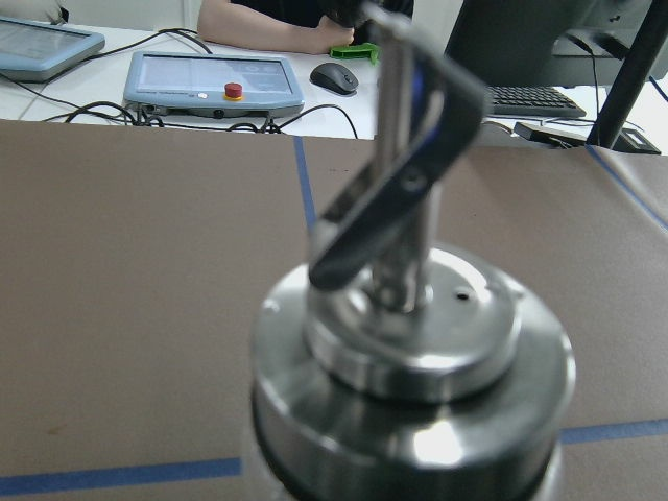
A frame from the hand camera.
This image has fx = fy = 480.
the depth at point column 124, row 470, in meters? 0.250 m
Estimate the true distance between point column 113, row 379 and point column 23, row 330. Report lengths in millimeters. 76 mm
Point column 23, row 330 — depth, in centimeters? 31.2 cm
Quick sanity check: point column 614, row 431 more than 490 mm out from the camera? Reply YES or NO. NO
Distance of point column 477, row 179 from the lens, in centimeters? 54.8 cm
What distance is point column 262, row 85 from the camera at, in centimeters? 89.4 cm
